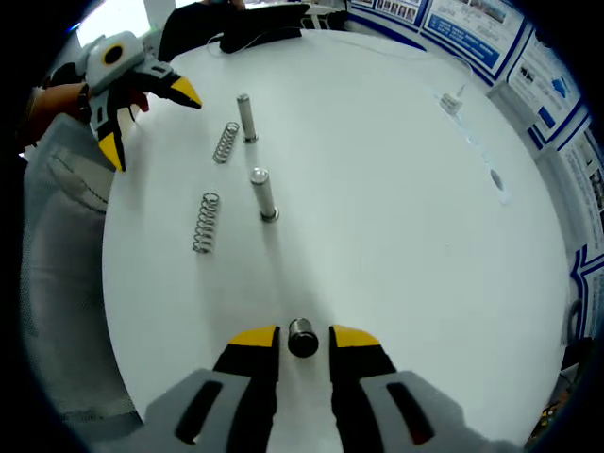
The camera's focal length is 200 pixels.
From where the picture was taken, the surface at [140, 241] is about 6.0 inches away.
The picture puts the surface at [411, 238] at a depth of 6.7 inches.
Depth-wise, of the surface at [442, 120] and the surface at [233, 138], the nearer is the surface at [233, 138].
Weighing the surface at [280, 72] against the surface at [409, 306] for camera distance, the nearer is the surface at [409, 306].
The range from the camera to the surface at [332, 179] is 7.3 inches.
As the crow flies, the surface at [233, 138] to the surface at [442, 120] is 13.4 inches.
